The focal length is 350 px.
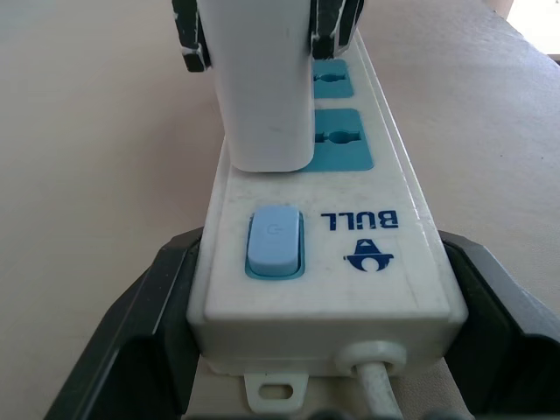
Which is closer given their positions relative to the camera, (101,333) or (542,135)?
(101,333)

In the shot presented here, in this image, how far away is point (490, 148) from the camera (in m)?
0.16

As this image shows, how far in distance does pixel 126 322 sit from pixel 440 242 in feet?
0.22

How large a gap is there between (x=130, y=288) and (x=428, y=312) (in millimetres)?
59

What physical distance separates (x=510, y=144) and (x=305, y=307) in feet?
0.48

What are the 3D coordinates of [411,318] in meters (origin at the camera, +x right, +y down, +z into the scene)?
(0.026, 0.021, 0.066)

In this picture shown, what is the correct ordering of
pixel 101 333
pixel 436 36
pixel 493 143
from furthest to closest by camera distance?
1. pixel 436 36
2. pixel 493 143
3. pixel 101 333

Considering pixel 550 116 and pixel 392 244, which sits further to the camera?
pixel 550 116

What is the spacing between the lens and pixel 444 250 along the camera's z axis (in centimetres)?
7.7

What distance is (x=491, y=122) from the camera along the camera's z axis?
17.1cm

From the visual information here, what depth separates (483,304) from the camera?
0.215 feet

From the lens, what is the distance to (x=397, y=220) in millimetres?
82

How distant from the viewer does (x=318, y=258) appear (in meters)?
0.08

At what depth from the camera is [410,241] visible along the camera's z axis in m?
0.08

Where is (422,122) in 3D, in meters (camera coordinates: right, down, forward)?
(0.072, -0.046, 0.174)

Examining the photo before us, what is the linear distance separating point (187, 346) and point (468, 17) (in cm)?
32.0

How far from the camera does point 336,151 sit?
101 millimetres

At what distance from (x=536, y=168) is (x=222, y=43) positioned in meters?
0.14

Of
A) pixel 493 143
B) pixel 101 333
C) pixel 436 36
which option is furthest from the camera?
pixel 436 36

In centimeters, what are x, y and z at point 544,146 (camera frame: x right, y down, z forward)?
(12.2, -3.0, 15.6)

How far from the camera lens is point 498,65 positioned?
0.21 m

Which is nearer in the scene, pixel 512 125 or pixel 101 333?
pixel 101 333

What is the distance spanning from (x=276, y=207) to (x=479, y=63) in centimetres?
20.9
